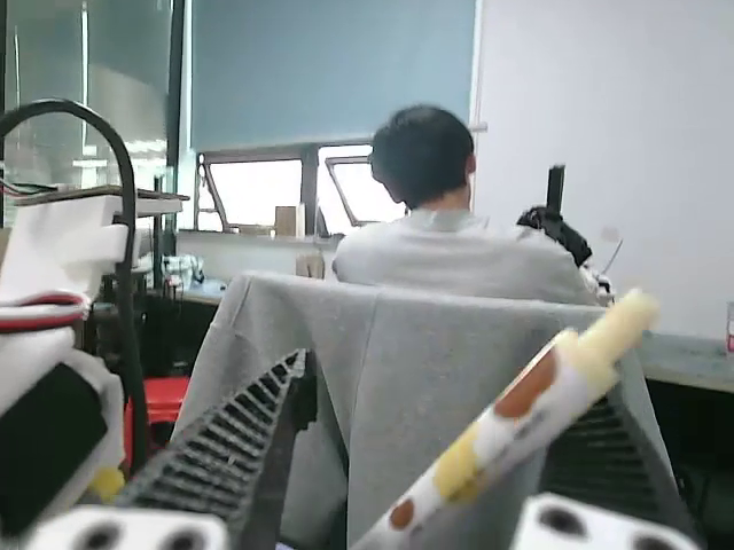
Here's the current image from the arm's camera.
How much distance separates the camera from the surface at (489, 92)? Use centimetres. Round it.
182 cm.
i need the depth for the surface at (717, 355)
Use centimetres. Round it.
133 cm.
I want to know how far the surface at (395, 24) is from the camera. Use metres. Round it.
2.00 m.
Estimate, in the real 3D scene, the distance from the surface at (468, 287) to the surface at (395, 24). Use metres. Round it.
1.63 m.
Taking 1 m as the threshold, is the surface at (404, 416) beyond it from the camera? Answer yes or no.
No.
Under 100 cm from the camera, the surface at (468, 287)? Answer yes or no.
Yes.
